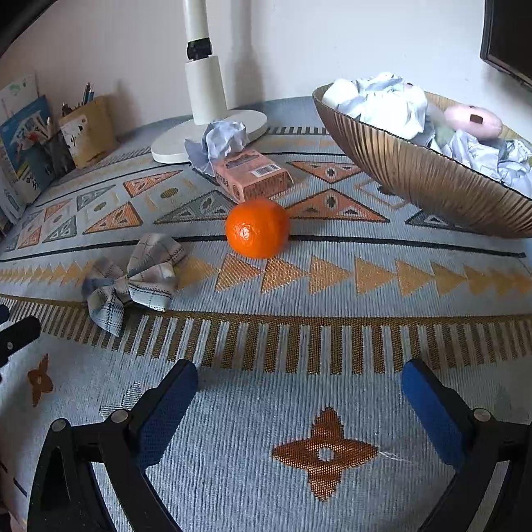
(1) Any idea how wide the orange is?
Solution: about 3.8 centimeters
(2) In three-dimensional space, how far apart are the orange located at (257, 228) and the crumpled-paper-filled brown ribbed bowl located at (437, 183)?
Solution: about 10.4 centimeters
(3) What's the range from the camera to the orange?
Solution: about 13.6 centimeters
